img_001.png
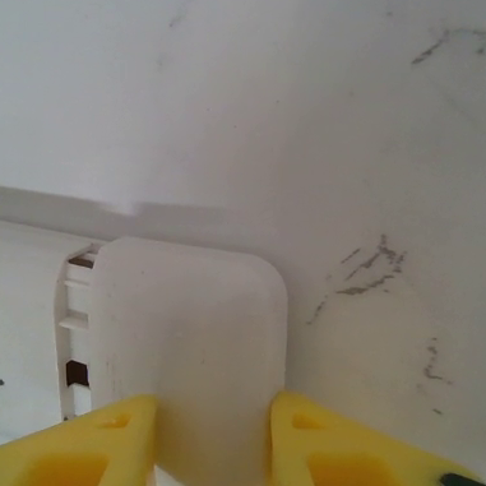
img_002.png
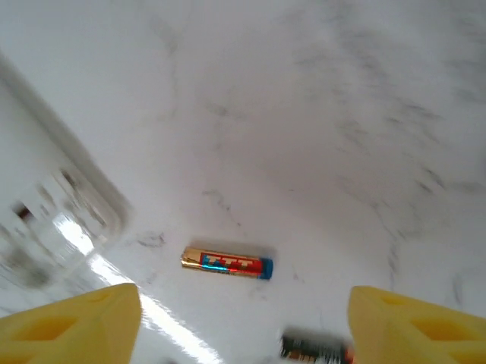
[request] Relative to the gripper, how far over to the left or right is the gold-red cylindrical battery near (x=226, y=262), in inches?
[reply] Left: 0.3 inches
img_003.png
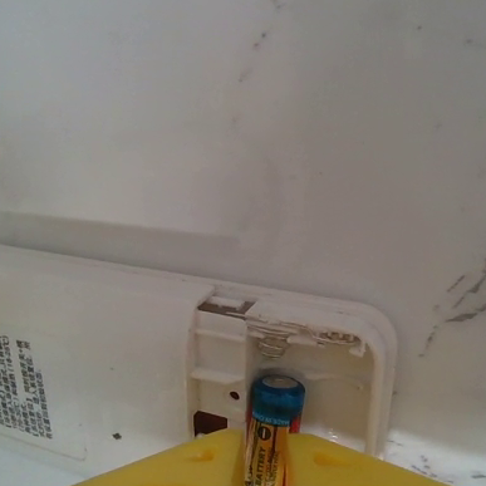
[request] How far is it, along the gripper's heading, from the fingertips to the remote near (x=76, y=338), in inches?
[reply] 0.6 inches
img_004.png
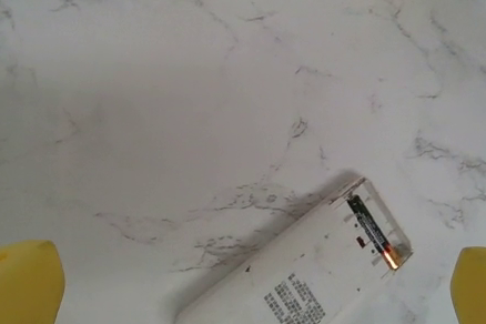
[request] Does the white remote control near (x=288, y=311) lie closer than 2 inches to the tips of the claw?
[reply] Nope
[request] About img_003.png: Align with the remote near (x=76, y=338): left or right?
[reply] Left
